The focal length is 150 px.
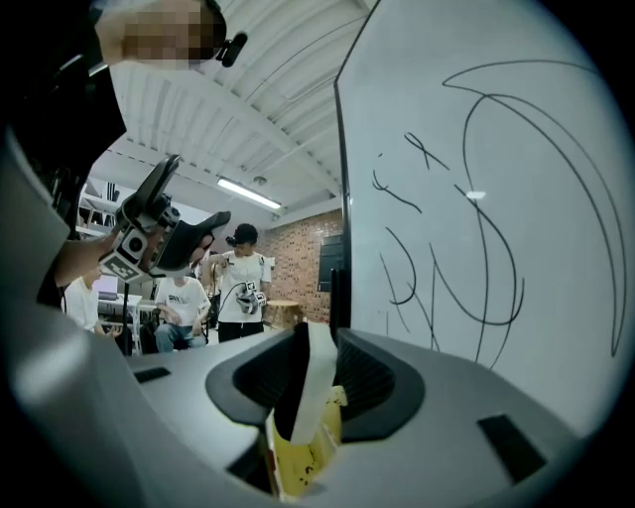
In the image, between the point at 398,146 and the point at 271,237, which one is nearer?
the point at 398,146

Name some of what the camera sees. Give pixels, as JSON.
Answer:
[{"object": "yellow whiteboard box", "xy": [301, 463]}]

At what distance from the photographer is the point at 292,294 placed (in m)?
2.952

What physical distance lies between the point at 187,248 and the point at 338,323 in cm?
25.0

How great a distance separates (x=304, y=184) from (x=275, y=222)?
1.453m

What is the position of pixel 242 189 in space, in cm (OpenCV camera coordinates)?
(-111.8, -97.7, 206.9)

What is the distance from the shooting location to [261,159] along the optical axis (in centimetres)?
199.1

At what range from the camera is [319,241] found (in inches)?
110.74

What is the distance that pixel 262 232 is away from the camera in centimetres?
403.3

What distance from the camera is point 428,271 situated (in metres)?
0.089

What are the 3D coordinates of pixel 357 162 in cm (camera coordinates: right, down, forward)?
(5.9, -12.8, 18.9)

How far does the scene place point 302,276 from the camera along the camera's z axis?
2.894 meters

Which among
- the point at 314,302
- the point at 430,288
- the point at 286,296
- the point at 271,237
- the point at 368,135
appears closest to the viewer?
the point at 430,288

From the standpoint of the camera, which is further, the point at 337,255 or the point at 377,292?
the point at 337,255

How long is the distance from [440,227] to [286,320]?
2.854 meters

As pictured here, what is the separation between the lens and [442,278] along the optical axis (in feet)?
0.257

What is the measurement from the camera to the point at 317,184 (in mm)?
2684

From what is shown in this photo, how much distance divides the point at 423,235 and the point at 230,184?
8.039ft
